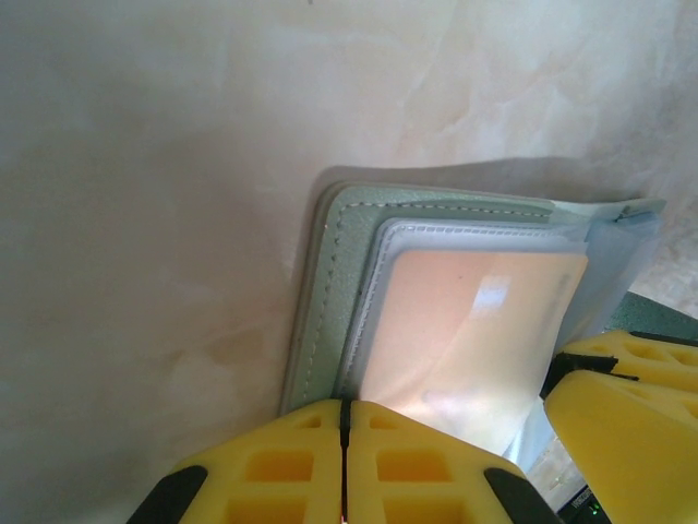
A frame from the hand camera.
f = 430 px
How far away does pixel (236,481) sit from the point where this was shot?
A. 9 cm
B. 6 cm
B.
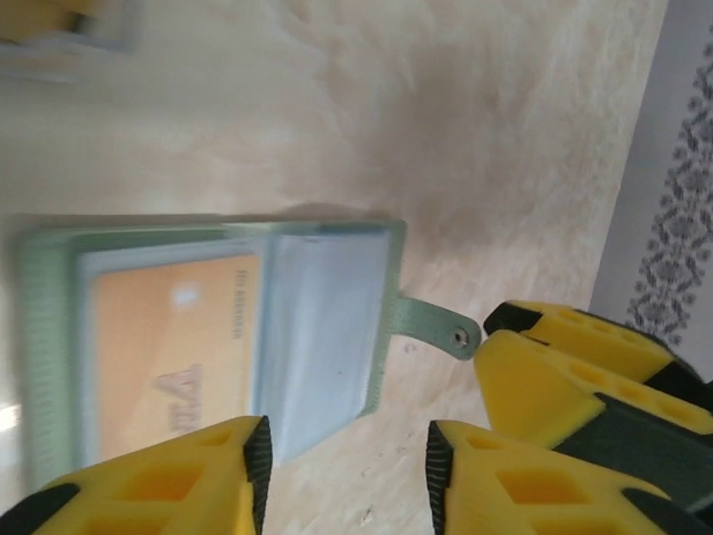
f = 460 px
How far away does pixel (170,296) sit from the point where this was shot?
A. 54 cm
B. 14 cm
C. 27 cm
B.
